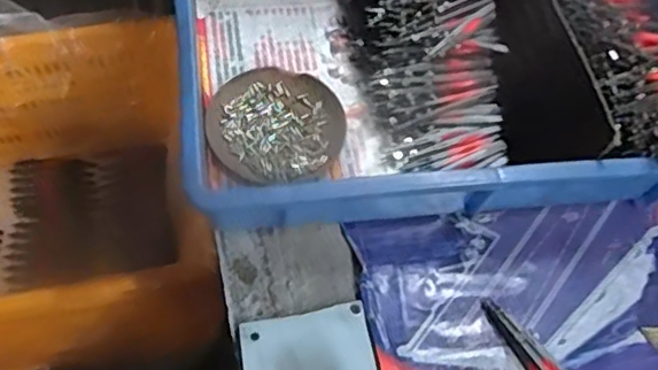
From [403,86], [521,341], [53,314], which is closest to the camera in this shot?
[521,341]

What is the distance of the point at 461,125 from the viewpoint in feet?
1.870

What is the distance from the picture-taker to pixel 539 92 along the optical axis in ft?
1.907

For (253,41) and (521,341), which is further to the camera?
(253,41)

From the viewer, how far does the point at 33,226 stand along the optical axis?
91.6cm

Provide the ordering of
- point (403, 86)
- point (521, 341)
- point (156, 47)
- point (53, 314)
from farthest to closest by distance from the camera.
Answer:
point (156, 47) → point (53, 314) → point (403, 86) → point (521, 341)

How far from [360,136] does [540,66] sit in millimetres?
163

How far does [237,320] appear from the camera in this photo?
0.486 metres

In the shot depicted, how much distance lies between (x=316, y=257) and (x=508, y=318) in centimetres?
14.6

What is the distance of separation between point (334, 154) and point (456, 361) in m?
0.180

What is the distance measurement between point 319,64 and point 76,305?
337 millimetres

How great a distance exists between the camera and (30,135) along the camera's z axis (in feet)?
3.003

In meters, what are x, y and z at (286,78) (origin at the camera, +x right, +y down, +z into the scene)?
(-0.038, -0.094, 0.578)

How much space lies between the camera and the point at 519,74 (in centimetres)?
58.9

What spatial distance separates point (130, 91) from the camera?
0.866 metres

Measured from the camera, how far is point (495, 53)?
58.6 cm

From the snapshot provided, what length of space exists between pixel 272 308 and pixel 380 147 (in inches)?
6.57

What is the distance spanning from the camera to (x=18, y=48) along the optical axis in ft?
2.465

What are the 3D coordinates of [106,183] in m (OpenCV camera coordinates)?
(-0.333, -0.002, 0.949)

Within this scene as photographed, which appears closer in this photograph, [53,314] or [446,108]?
[446,108]

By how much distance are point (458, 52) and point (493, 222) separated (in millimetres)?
147

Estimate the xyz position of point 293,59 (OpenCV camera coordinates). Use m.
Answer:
(-0.034, -0.117, 0.603)

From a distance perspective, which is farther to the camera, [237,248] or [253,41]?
[253,41]
